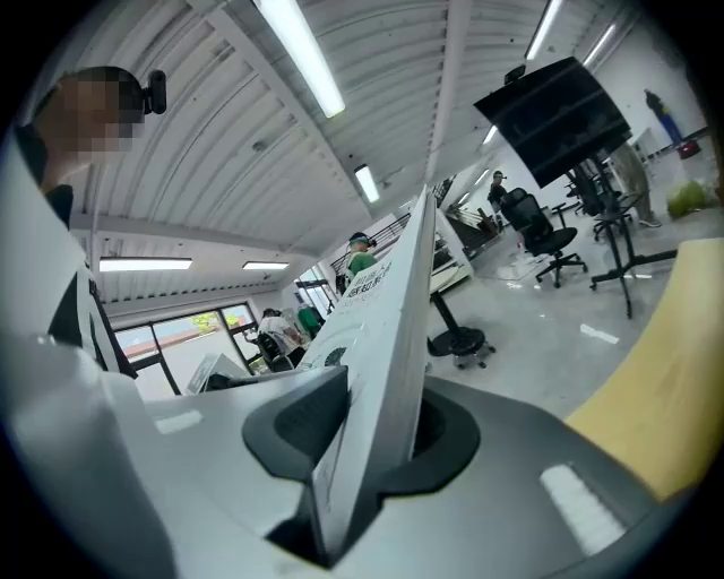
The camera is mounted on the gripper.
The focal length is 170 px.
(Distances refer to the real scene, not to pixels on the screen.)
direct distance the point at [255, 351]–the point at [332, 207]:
4.03m.
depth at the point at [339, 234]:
4.66m.
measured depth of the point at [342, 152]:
2.03m.
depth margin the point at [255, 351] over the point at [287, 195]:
1.58m.
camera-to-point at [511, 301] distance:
1.72m.
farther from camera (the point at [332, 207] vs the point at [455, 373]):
The point at [332, 207].
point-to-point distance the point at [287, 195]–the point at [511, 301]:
3.38m.
